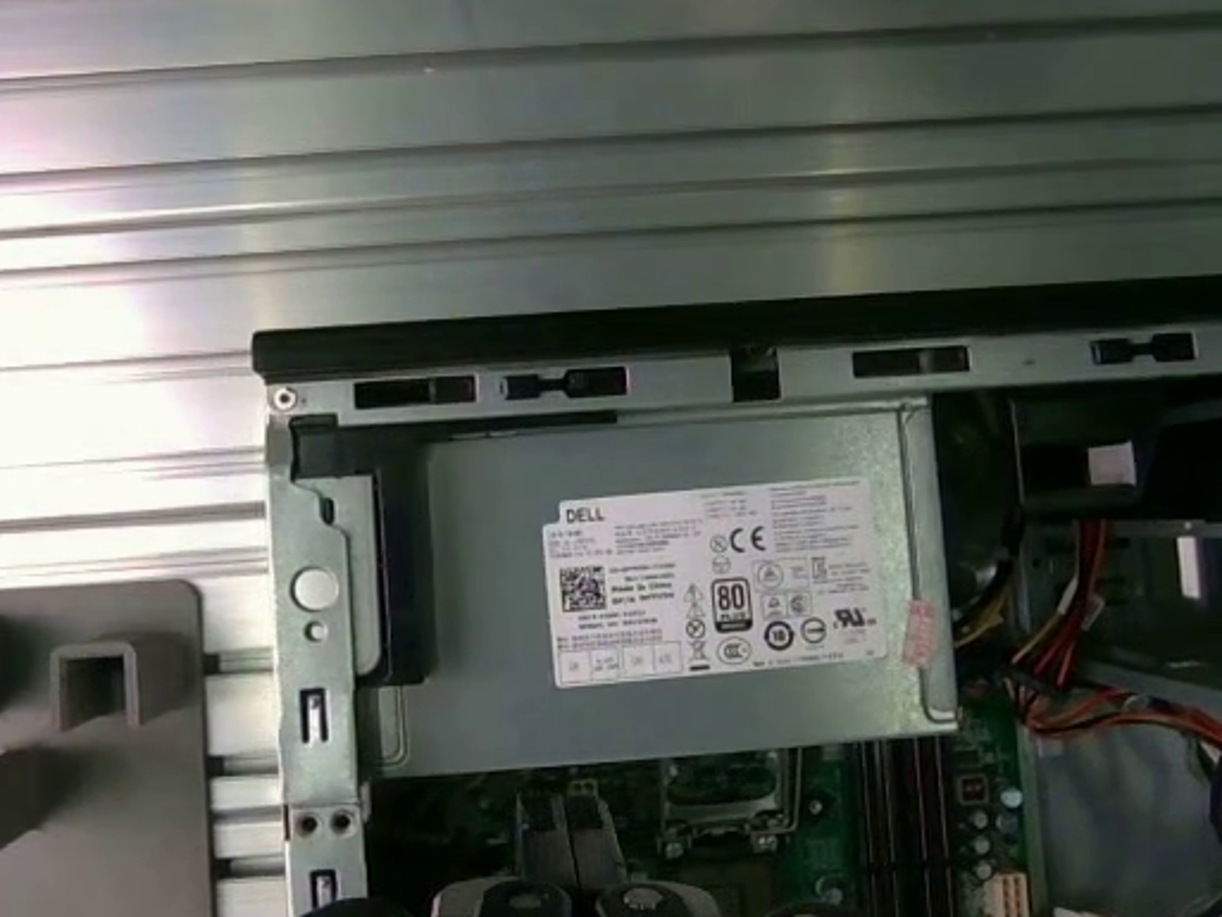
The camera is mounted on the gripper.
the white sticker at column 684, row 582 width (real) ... 4 cm
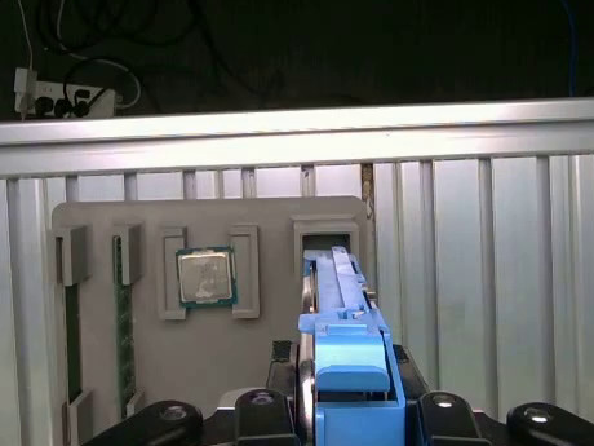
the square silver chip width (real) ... 3 cm
